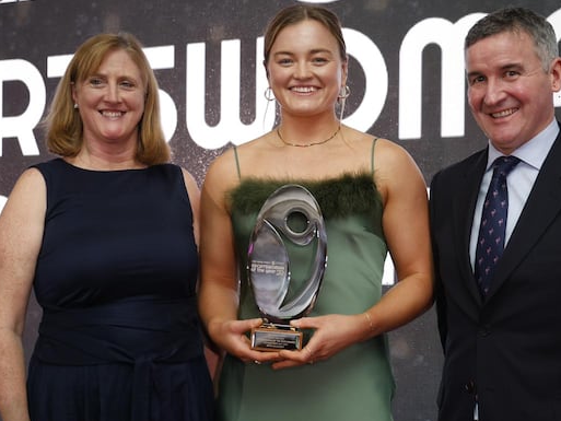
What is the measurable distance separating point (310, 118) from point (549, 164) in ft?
1.86

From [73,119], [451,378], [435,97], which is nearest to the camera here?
[451,378]

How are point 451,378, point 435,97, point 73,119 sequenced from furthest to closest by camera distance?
point 435,97 → point 73,119 → point 451,378

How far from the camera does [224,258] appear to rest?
2125 millimetres

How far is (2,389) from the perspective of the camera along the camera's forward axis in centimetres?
204

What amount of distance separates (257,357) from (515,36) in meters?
0.85

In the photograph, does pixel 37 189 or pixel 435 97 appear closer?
pixel 37 189

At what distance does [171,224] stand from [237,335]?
37 cm

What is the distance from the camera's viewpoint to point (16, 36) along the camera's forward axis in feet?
13.2

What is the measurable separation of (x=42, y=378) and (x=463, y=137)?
1871mm

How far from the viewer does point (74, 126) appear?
223cm

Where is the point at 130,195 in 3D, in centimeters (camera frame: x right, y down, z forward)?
(-36, -4, 215)

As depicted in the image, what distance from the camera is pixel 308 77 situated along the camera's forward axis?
6.61 ft

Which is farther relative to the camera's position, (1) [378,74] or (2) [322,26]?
(1) [378,74]

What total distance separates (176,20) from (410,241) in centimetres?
208

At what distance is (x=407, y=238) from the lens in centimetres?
201

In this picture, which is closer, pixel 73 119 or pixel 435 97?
pixel 73 119

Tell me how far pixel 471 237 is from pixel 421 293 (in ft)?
0.65

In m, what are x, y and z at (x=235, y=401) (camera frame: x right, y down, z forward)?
(-0.11, 0.45, 2.08)

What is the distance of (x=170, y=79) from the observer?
148 inches

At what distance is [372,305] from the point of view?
202cm

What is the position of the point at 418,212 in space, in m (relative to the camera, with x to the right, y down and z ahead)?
(0.31, 0.01, 2.03)

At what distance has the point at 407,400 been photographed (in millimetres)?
3402
